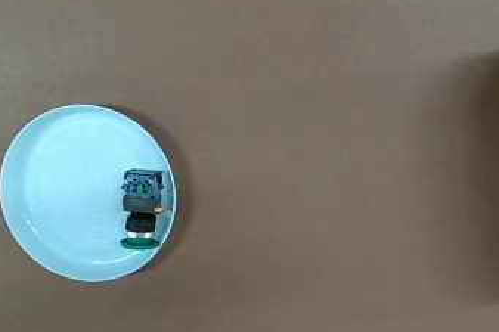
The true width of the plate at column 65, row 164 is 18 centimeters.
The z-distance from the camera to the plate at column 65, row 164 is 60 centimeters.
